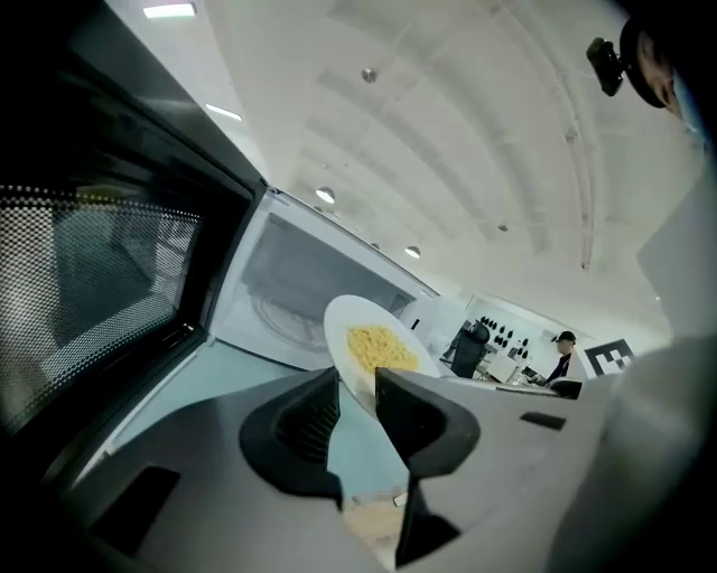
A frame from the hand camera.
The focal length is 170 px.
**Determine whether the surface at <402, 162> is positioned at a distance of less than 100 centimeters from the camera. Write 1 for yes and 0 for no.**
0

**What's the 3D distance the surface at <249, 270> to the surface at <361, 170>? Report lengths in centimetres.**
462 centimeters.

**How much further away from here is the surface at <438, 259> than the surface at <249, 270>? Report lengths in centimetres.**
506 centimeters.

